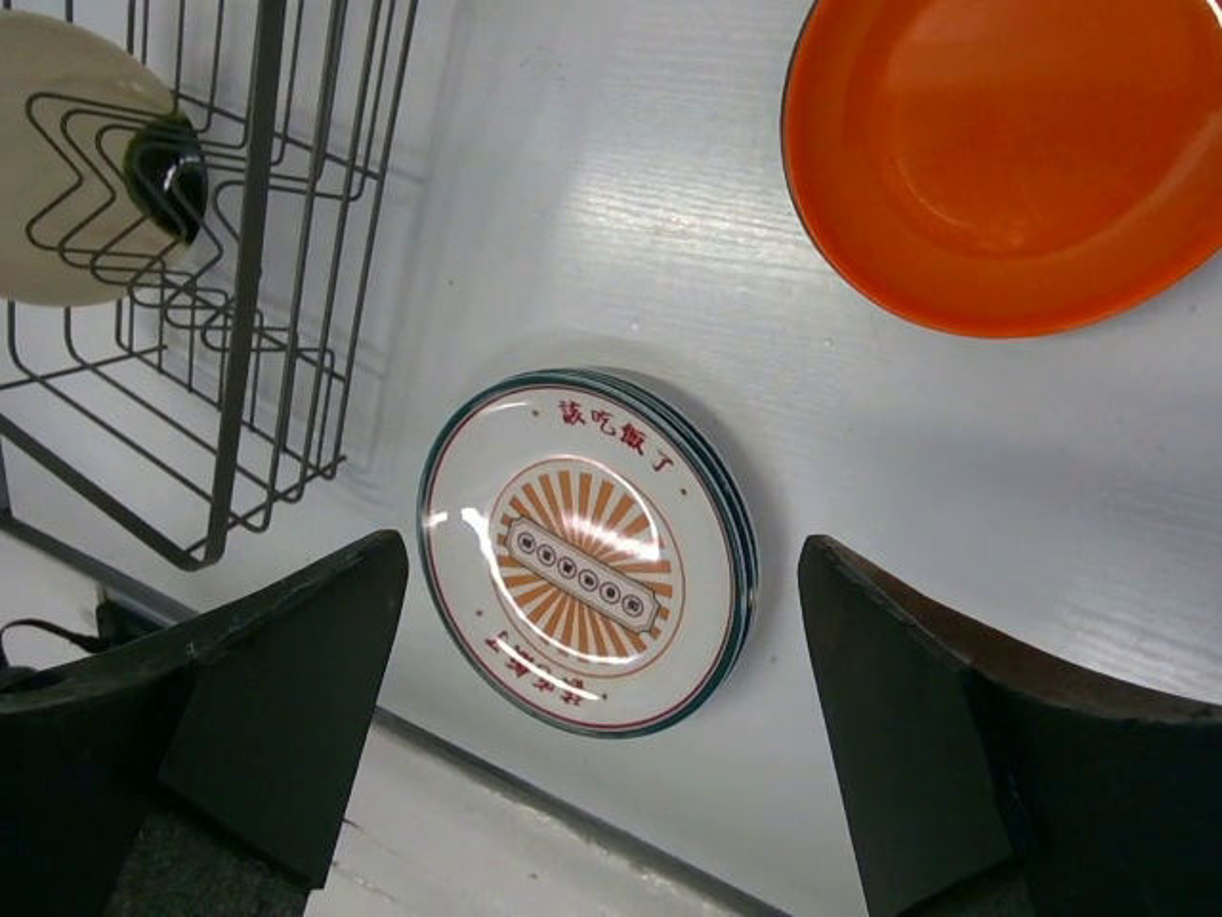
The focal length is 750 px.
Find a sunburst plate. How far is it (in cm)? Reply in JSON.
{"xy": [583, 553], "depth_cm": 36.3}
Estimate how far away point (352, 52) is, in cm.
38.0
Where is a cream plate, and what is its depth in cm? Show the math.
Location: (67, 172)
Opposite edges: (104, 39), (104, 302)
Size in the image = 302 − 39 = 263 px
True size ≈ 13.8 cm
Distance = focal length × true size / size in the image = 750 × 13.8 / 263 = 39.4 cm
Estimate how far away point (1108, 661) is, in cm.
27.9
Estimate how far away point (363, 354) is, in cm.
42.5
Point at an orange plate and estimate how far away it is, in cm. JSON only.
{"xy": [1011, 153], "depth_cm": 25.4}
